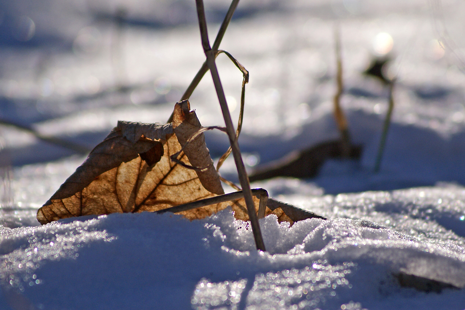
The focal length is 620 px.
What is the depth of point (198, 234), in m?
0.192
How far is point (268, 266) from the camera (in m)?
0.180
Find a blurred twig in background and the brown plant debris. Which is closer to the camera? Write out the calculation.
Blurred twig in background: at (338, 98), depth ~ 32.0 cm
Brown plant debris: at (151, 175), depth ~ 20.7 cm
Depths: 20.7 < 32.0
Answer: brown plant debris
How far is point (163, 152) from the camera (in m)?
0.204
